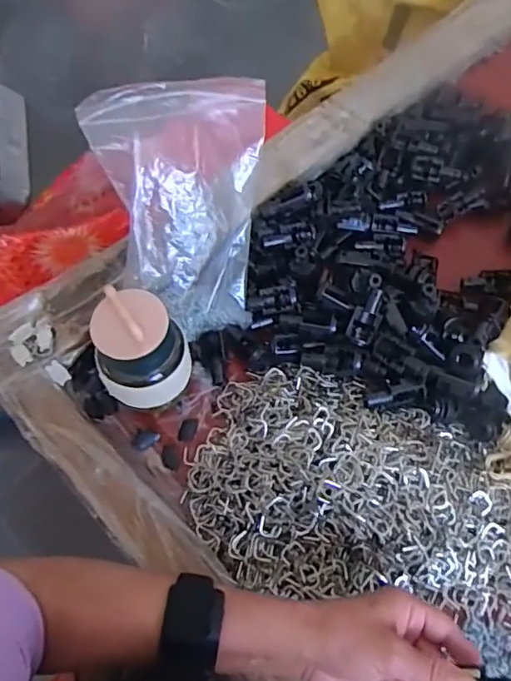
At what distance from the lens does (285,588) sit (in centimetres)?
42.4

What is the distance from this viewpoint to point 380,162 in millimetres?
611

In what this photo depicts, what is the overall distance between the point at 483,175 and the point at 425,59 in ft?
0.617

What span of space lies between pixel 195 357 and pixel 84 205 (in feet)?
1.793

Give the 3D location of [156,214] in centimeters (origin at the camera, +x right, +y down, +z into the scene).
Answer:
(-8.6, -11.0, 46.5)

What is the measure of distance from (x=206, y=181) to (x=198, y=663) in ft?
1.222

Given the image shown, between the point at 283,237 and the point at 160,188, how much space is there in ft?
0.469

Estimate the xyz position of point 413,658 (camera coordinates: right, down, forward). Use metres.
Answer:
(0.093, 0.187, 0.315)

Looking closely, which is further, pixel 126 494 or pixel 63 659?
pixel 126 494

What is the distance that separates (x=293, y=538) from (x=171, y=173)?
12.59 inches

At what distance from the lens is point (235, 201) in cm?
49.7

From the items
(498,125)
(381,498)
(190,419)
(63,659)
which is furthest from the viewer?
(498,125)

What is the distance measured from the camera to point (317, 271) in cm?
55.3

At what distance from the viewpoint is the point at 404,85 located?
2.178 ft

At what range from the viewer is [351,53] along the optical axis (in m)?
1.302

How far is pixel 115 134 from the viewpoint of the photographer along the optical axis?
450 millimetres

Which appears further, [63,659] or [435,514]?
[435,514]

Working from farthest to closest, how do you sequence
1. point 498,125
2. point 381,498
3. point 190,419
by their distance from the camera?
point 498,125
point 190,419
point 381,498

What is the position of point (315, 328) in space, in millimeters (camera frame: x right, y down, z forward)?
(55, -11, 497)

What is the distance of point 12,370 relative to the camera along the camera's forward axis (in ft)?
1.662

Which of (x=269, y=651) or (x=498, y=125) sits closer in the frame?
(x=269, y=651)

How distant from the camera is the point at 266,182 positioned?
0.587m

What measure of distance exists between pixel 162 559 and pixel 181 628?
101mm
